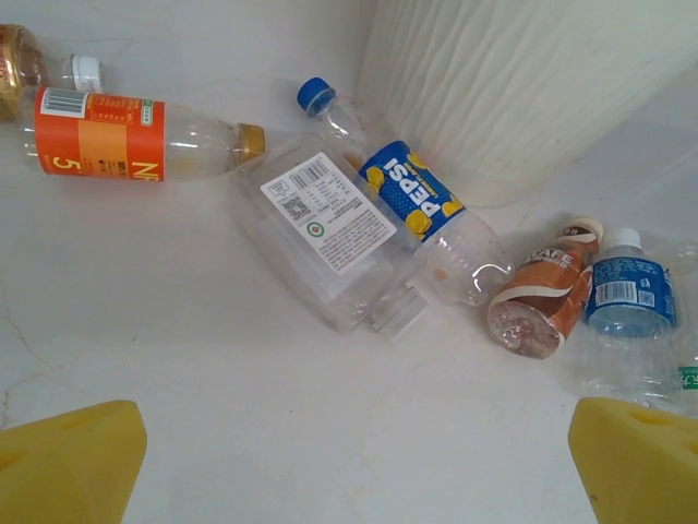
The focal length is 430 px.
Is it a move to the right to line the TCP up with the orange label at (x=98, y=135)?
no
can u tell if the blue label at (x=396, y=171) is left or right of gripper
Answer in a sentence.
To grasp the blue label at (x=396, y=171), the jaws have to slide right.
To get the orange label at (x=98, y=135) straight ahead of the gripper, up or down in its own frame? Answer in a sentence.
In gripper coordinates, the vertical direction toward the orange label at (x=98, y=135) is up.
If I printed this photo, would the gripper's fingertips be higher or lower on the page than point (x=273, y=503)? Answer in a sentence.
In the photo, the gripper's fingertips appear higher than point (x=273, y=503).
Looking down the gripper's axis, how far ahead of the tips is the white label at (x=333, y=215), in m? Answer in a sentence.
In the pointing direction, the distance still to close between the jaws and the white label at (x=333, y=215) is 0.223 m.
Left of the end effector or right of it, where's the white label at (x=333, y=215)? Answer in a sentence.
Aligning the TCP with the white label at (x=333, y=215) requires a shift to the left.
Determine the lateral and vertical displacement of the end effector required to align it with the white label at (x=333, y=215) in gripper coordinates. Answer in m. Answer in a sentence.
To center the white label at (x=333, y=215) on the tool axis, the gripper moves 0.015 m to the left and 0.032 m down.
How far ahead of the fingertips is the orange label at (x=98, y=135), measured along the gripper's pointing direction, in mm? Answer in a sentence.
In the gripper's forward direction, the gap from the tips to the orange label at (x=98, y=135) measures 221 mm.
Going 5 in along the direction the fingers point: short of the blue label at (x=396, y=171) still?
yes
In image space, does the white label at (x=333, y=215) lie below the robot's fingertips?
No.
